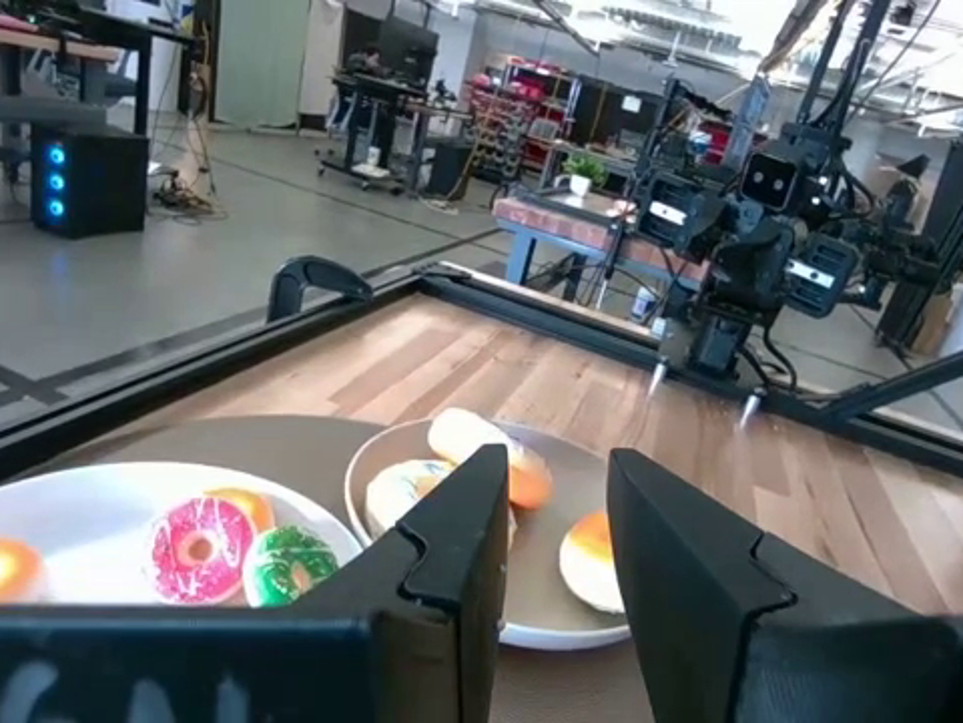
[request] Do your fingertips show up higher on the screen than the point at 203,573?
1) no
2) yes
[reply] 2)
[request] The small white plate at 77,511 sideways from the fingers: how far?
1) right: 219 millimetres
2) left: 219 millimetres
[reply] 2)
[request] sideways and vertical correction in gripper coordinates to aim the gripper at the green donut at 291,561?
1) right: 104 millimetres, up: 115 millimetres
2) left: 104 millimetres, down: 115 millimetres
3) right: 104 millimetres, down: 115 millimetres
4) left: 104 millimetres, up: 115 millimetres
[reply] 2)
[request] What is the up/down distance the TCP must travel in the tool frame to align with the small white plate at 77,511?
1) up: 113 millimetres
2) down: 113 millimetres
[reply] 2)
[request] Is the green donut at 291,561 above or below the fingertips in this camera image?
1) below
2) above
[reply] 1)
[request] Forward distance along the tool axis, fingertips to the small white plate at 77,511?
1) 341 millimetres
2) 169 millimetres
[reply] 2)
